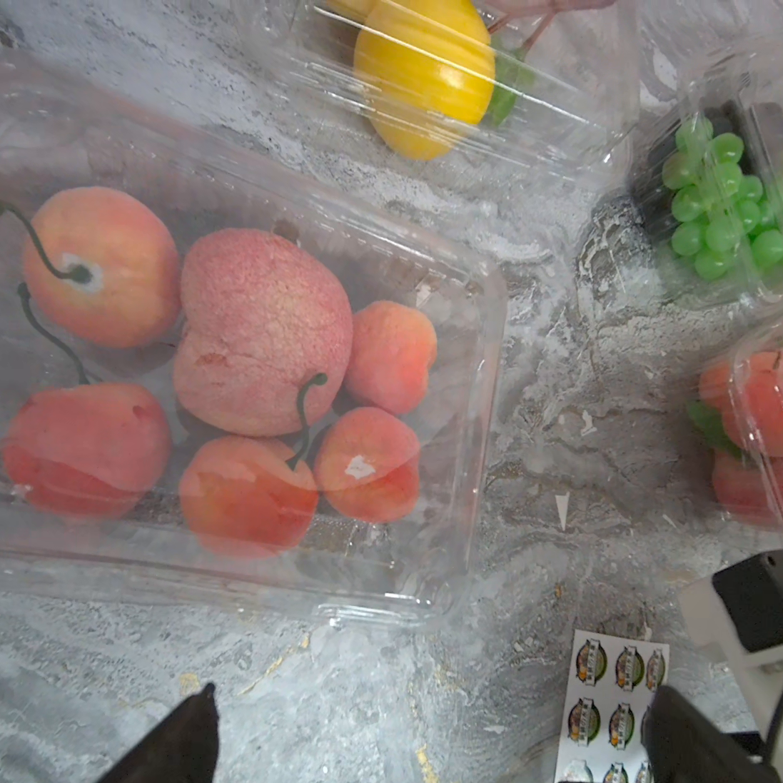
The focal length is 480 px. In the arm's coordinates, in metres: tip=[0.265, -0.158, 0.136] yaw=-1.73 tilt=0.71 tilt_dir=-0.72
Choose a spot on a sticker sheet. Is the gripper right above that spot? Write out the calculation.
Sticker sheet: pixel (616, 670)
Where the gripper would land: (311, 595)
Gap right in the picture ≈ 0.172 m
Gap up in the picture ≈ -0.052 m
Picture right, in the arm's axes = (cos(yaw), sin(yaw)) = (cos(-1.73), sin(-1.73)) = (-0.159, -0.987)
Picture up, in the arm's axes = (-sin(yaw), cos(yaw)) = (0.987, -0.159)
Move = gap right × picture right + gap up × picture up = 0.172 × (-0.159, -0.987) + (-0.052) × (0.987, -0.159) = (-0.079, -0.161) m
New position = tip + move = (0.265, -0.158) + (-0.079, -0.161) = (0.186, -0.319) m
Length of the move = √((-0.079)² + (-0.161)²) = 0.179 m
Lined up (within 0.02 m)? 0.179 ≥ 0.02, so no
